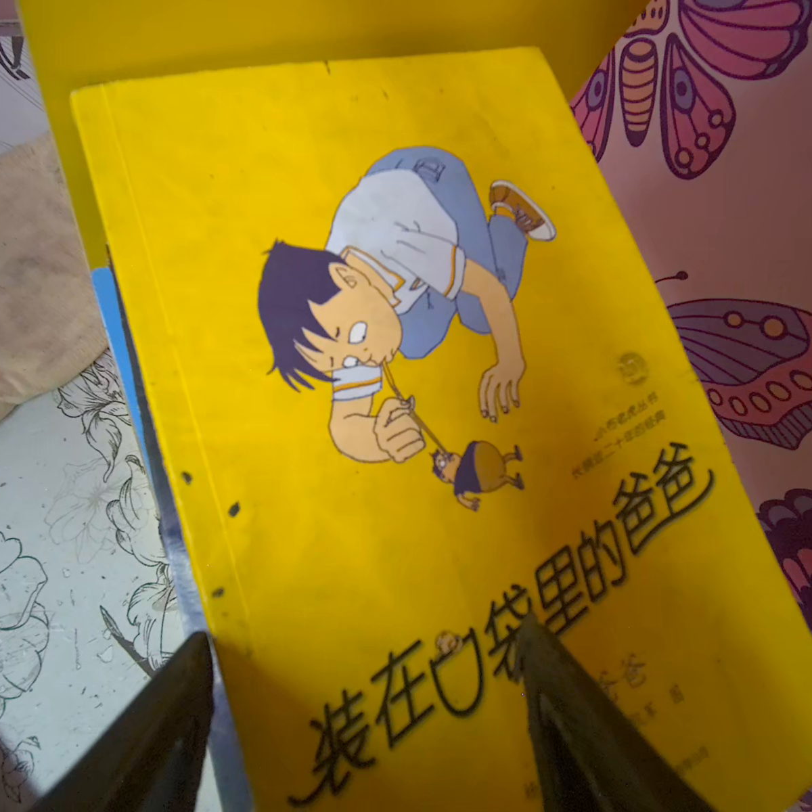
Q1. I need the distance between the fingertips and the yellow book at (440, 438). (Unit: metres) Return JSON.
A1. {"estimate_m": 0.049}

